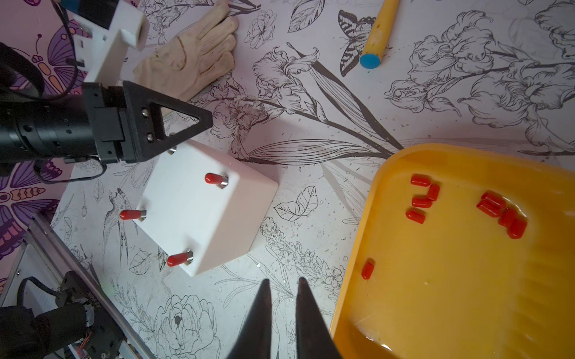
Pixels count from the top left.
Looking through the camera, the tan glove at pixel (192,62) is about 379 mm away.
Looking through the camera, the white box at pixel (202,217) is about 201 mm away.
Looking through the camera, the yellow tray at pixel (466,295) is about 208 mm away.
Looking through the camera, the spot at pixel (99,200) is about 433 mm away.
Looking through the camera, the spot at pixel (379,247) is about 239 mm away.
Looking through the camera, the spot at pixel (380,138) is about 257 mm away.
